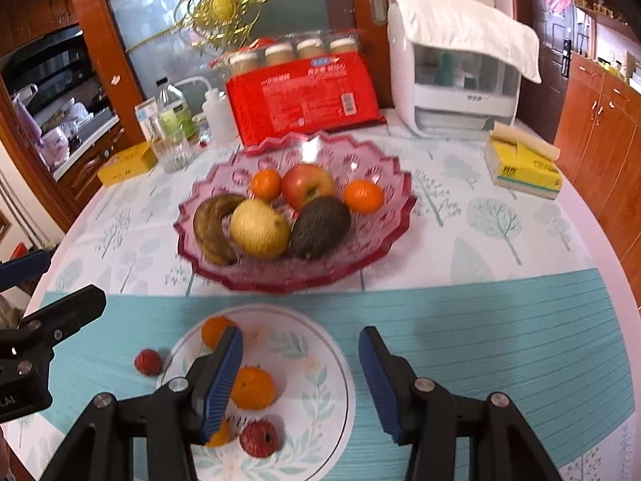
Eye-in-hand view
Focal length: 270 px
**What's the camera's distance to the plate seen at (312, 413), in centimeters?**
20.9

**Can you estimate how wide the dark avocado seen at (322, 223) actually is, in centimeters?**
5.3

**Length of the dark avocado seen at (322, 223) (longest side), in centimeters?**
7.8

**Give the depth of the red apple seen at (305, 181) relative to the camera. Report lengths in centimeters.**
31.7

